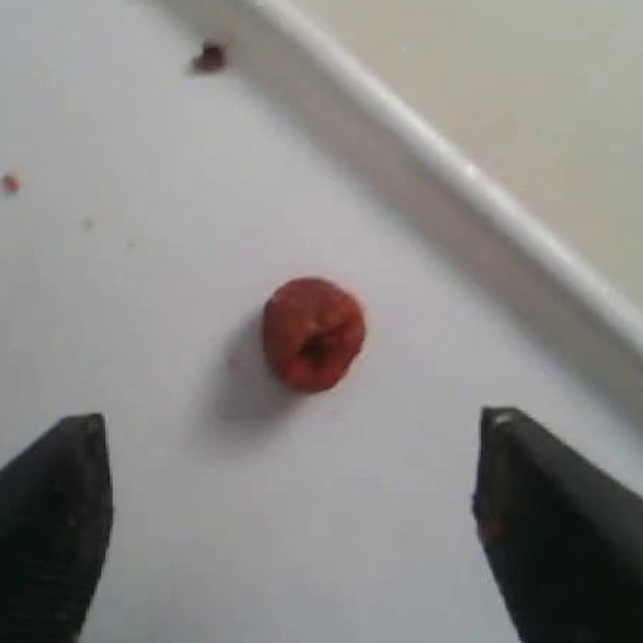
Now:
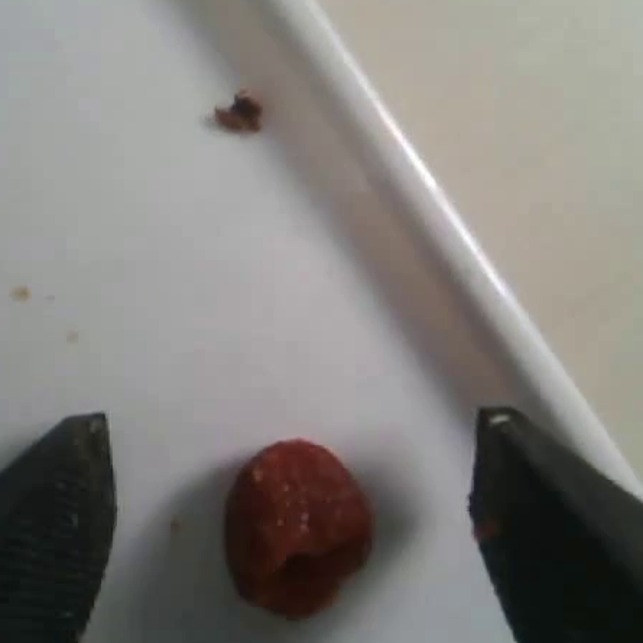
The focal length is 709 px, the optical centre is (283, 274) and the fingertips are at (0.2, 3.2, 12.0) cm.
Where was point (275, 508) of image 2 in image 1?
[292, 313]
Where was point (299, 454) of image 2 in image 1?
[305, 282]
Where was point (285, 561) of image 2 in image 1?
[303, 340]
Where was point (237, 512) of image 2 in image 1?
[268, 326]
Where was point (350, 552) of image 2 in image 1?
[348, 336]
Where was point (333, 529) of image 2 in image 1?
[332, 317]
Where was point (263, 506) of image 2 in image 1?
[284, 314]
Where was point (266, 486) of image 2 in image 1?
[284, 304]
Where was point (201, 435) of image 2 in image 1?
[235, 293]
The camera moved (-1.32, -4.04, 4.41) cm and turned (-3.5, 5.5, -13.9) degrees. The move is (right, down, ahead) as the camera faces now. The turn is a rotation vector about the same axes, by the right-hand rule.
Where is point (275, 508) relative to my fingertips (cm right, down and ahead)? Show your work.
In image 1: (292, 313)
Lens distortion: small
Without the rotation = (292, 313) rotated by (3.5, -5.5, 13.9) degrees = (220, 263)
Shift in y = 263 - 508 = -245 px
Pixels from centre = 263 - 274 = -11 px
Depth = (focal length × move down - pixels from centre × move ahead) / shift = (709 × (-4.04) - (-11) × 4.41) / (-245) = (-2864.36 - (-48.51)) / (-245) = -2815.85 / (-245) = 11.5 cm
Right of the camera = (x - centre x) × depth / focal length = (275 - 283) × 11.5 / 709 = -0.1 cm
Down from the camera = (y - centre y) × depth / focal length = (508 - 274) × 11.5 / 709 = 3.8 cm
From the fingertips = (right, down, depth) - fingertips = (-0.1, 3.8, 11.5) - (0.2, 3.2, 12.0) = (-0.3, 0.6, -0.5) cm
Between the fingers? yes
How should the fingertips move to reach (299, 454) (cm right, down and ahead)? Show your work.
In image 1: (305, 282)
Lens distortion: small
Without the rotation = (305, 282) rotated by (3.5, -5.5, 13.9) degrees = (240, 236)
Shift in y = 236 - 454 = -218 px
Pixels from centre = 236 - 274 = -38 px
Depth = (focal length × move down - pixels from centre × move ahead) / shift = (709 × (-4.04) - (-38) × 4.41) / (-218) = (-2864.36 - (-167.58)) / (-218) = -2696.78 / (-218) = 12.4 cm
Right of the camera = (x - centre x) × depth / focal length = (299 - 283) × 12.4 / 709 = 0.3 cm
Down from the camera = (y - centre y) × depth / focal length = (454 - 274) × 12.4 / 709 = 3.1 cm
From the fingertips = (right, down, depth) - fingertips = (0.3, 3.1, 12.4) - (0.2, 3.2, 12.0) = (0.1, -0.1, 0.4) cm
Between the fingers? yes
